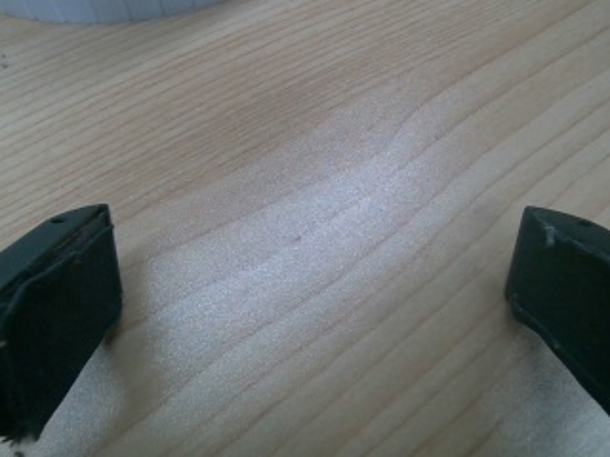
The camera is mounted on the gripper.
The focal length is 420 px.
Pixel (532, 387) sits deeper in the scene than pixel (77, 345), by 2.6 cm.
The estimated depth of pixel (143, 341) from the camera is 9.5 cm.
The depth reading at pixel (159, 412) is 9.0 cm.
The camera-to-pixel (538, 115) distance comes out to 12.6 cm.
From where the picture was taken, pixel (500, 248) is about 10.9 cm away.
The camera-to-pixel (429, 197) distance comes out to 11.4 cm.
